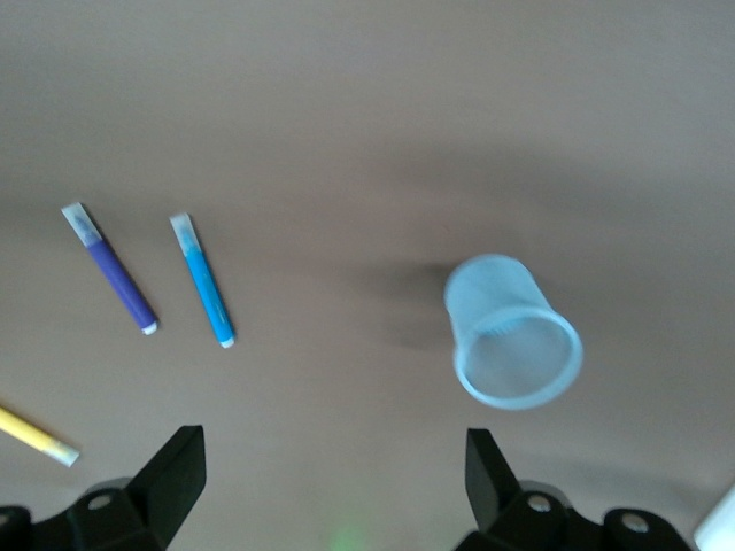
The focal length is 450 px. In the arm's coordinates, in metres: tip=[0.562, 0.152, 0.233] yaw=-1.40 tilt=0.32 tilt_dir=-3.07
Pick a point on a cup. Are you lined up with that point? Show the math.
Cup: pixel (517, 350)
Going straight down, the gripper lands at: (363, 227)
Offset right in the picture ≈ 0.136 m
Offset up in the picture ≈ -0.103 m
Picture right, in the arm's axes = (cos(yaw), sin(yaw)) = (cos(-1.40), sin(-1.40)) = (0.170, -0.985)
Picture up, in the arm's axes = (-sin(yaw), cos(yaw)) = (0.985, 0.170)
Move = offset right · picture right + offset up · picture up = 0.136 · (0.170, -0.985) + (-0.103) · (0.985, 0.170) = (-0.078, -0.151) m
Target = tip + move = (0.562, 0.152) + (-0.078, -0.151) = (0.484, 0.001) m
Length of the move = √((-0.078)² + (-0.151)²) = 0.170 m
Lined up (within 0.02 m)? 0.170 ≥ 0.02, so no
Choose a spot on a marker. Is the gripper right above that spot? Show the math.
Marker: pixel (75, 212)
Going straight down, the gripper lands at: (363, 227)
Offset right in the picture ≈ -0.247 m
Offset up in the picture ≈ 0.015 m
Picture right, in the arm's axes = (cos(yaw), sin(yaw)) = (cos(-1.40), sin(-1.40)) = (0.170, -0.985)
Picture up, in the arm's axes = (-sin(yaw), cos(yaw)) = (0.985, 0.170)
Move = offset right · picture right + offset up · picture up = -0.247 · (0.170, -0.985) + 0.015 · (0.985, 0.170) = (-0.027, 0.246) m
Target = tip + move = (0.562, 0.152) + (-0.027, 0.246) = (0.535, 0.398) m
Length of the move = √((-0.027)² + 0.246²) = 0.247 m
Lined up (within 0.02 m)? 0.247 ≥ 0.02, so no
